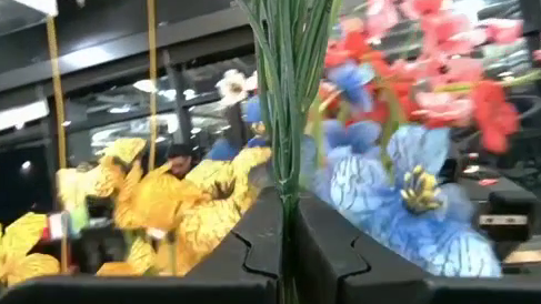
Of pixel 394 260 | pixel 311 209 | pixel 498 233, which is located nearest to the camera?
pixel 394 260

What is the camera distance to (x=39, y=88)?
3.358 m

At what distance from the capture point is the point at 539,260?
69.2 cm

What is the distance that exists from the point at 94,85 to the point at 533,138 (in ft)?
12.557

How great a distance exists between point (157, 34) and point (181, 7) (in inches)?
13.12

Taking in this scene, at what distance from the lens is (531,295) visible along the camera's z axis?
0.036 meters

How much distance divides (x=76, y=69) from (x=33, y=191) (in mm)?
1322

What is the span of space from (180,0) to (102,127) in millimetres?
1414

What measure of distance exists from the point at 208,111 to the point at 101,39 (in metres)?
1.227

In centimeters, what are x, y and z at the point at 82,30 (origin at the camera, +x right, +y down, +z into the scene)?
(-178.8, -115.9, 325.8)

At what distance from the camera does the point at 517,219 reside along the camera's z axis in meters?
0.429

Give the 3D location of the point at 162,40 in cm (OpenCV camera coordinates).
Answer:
(-98.0, -101.4, 317.6)

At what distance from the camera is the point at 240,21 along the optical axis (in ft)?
10.160

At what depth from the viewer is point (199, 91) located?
3.290m

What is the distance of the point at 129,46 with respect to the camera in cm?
323.5

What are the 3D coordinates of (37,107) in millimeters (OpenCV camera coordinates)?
(-2320, -447, 3377)

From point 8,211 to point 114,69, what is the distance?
188.0 centimetres

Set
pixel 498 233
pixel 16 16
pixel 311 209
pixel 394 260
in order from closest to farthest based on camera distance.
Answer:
pixel 394 260 → pixel 311 209 → pixel 498 233 → pixel 16 16

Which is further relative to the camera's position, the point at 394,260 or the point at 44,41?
the point at 44,41

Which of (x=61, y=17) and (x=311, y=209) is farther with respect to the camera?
(x=61, y=17)

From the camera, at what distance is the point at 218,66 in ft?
10.666

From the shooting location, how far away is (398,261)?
67 millimetres
